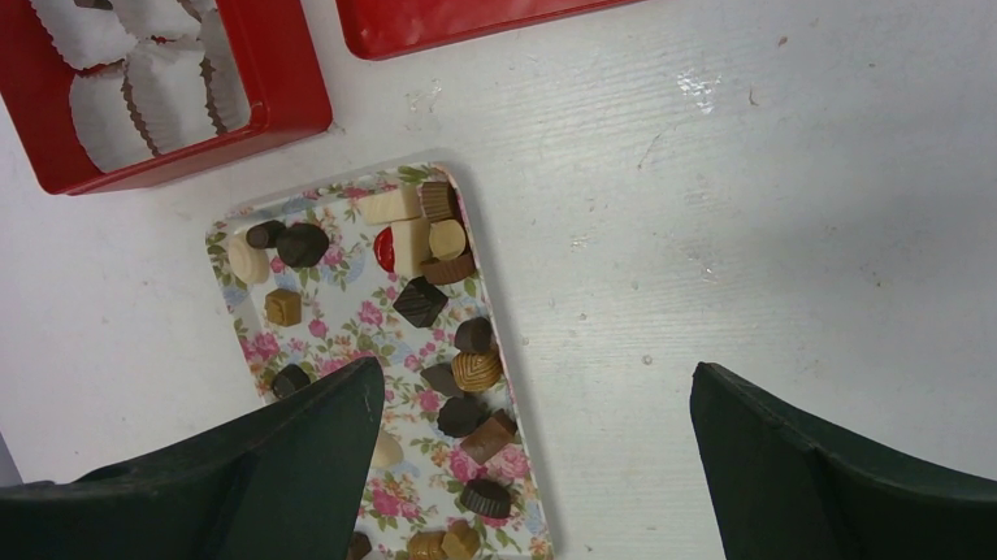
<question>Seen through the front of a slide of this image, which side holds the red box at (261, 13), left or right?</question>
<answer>Left.</answer>
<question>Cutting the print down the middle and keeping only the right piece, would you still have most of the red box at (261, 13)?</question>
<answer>No.</answer>
